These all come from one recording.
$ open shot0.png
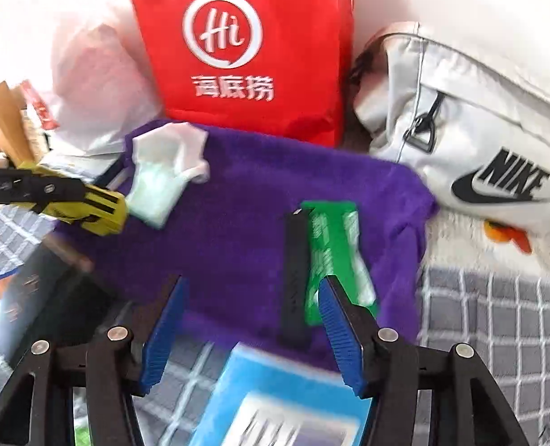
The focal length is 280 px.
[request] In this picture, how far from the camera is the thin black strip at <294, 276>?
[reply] about 22.4 cm
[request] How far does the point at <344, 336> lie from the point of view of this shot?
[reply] about 8.8 cm
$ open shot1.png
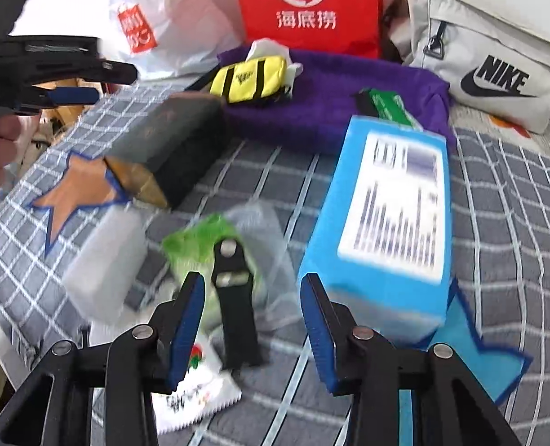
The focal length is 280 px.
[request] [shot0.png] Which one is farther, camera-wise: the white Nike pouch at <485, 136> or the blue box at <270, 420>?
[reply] the white Nike pouch
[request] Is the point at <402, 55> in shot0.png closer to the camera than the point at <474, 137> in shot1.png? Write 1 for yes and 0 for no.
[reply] 1
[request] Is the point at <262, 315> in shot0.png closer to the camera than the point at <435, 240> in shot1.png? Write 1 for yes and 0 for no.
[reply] 0
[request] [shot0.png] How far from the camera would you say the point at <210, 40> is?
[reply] about 22.6 cm
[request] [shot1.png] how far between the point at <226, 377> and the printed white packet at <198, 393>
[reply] about 2.2 cm
